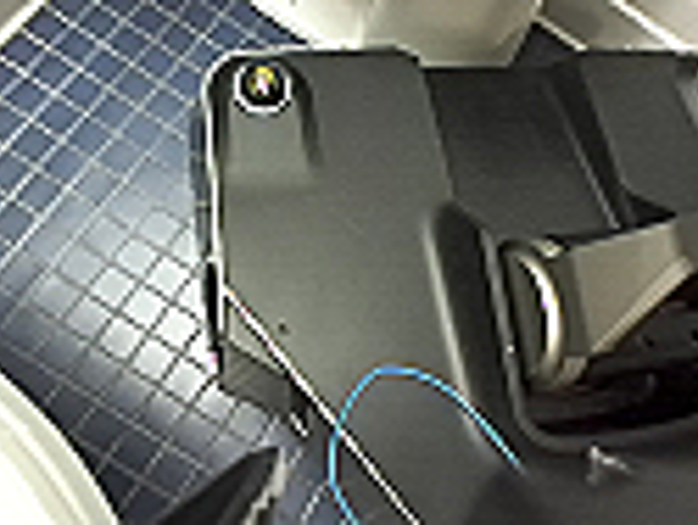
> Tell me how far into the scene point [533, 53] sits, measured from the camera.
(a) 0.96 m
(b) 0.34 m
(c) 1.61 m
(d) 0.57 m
(a) 0.96 m
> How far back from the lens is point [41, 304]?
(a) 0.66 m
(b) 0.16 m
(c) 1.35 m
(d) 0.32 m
(a) 0.66 m
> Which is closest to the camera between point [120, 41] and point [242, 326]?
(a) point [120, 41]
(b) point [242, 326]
(b) point [242, 326]
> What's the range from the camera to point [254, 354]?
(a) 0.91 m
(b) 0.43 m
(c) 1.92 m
(b) 0.43 m
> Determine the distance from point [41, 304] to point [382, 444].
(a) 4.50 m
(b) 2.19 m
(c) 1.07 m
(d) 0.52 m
(d) 0.52 m
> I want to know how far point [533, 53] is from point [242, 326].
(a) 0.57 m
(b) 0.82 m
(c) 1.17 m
(b) 0.82 m
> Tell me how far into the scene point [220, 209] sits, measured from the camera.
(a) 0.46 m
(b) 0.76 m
(a) 0.46 m
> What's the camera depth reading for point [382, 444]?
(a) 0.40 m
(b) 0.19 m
(a) 0.40 m
